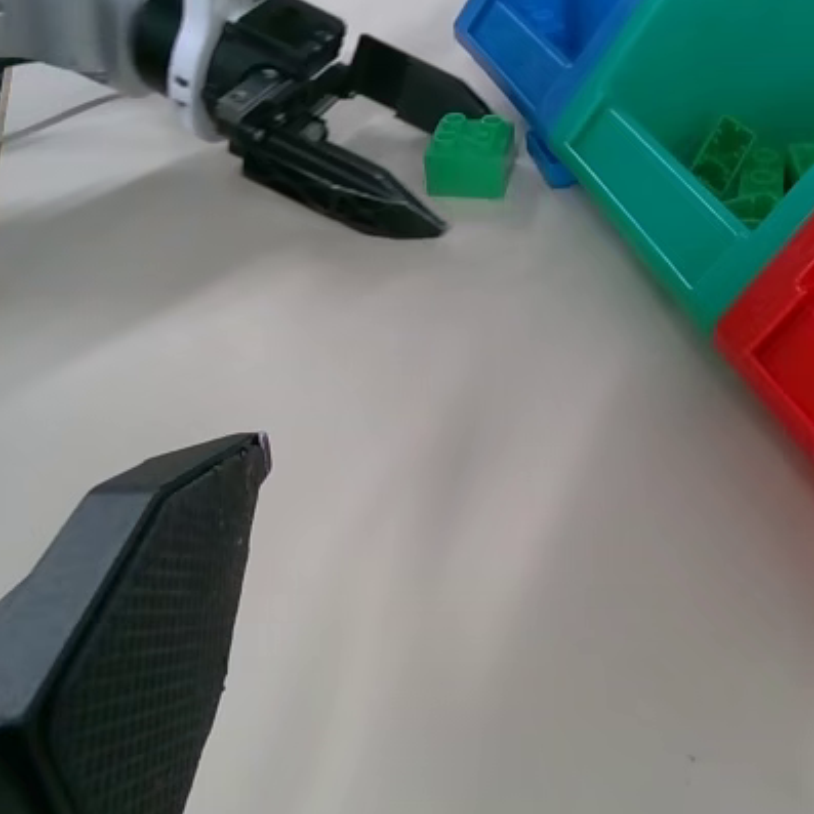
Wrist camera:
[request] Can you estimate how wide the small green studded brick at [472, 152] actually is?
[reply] Roughly 3 cm
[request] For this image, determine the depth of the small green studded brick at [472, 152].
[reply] Roughly 33 cm
